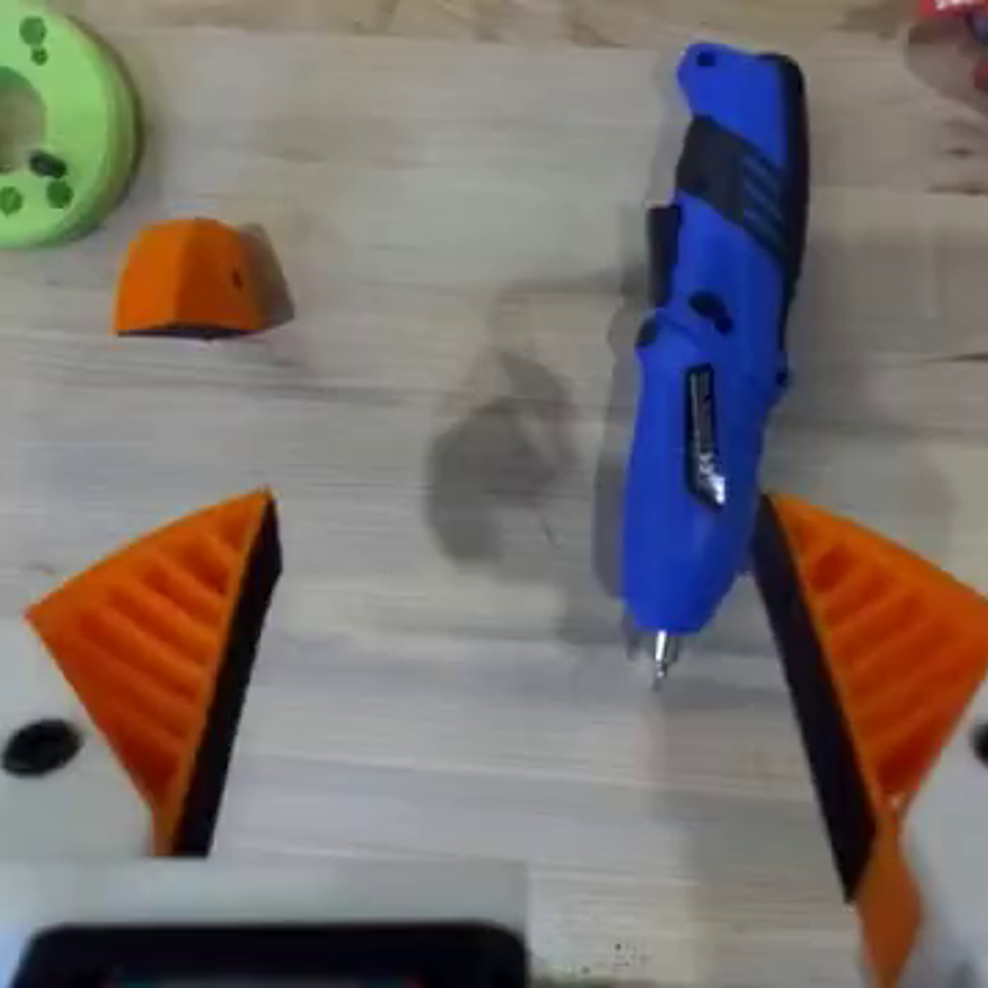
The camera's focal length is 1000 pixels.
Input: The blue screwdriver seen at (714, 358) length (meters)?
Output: About 0.212 meters.
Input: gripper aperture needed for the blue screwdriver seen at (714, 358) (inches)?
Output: About 2.1 inches.
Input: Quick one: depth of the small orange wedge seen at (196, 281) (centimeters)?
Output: About 31.8 centimeters.
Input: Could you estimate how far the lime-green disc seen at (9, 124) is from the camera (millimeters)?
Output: About 380 millimeters.
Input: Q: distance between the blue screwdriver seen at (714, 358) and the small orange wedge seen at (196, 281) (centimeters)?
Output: About 17.1 centimeters.
